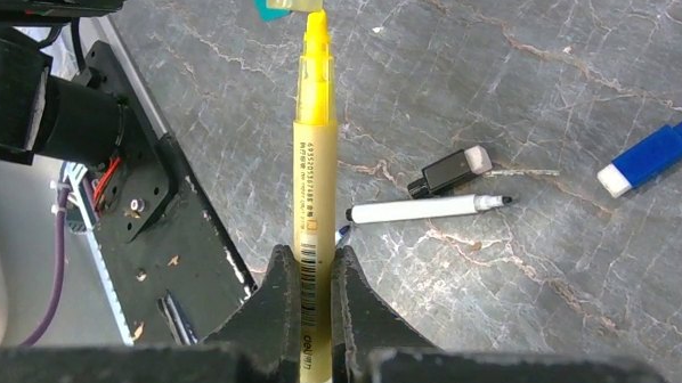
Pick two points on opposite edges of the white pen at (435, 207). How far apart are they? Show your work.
True size ≈ 8.4 cm
Edge pixels: (347, 215), (511, 201)
Size in the image = √((511 − 347)² + (215 − 201)²) = 165 px
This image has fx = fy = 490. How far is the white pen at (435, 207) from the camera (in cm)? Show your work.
Distance from the camera = focal length × true size / size in the image = 490 × 8.4 / 165 = 24.9 cm
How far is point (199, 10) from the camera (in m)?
0.385
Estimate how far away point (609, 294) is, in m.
0.197
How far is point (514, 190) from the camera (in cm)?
22.5
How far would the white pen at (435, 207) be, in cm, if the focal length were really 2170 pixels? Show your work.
Distance from the camera = focal length × true size / size in the image = 2170 × 8.4 / 165 = 110.5 cm
